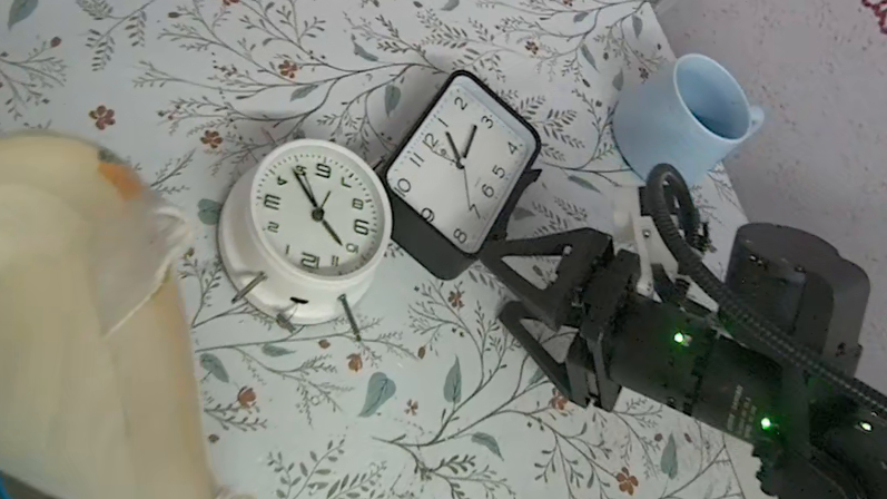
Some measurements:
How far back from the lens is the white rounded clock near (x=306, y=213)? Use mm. 495 millimetres
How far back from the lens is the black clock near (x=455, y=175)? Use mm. 569 millimetres
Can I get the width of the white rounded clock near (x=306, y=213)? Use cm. 10.4 centimetres
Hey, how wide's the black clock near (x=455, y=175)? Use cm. 9.8 centimetres
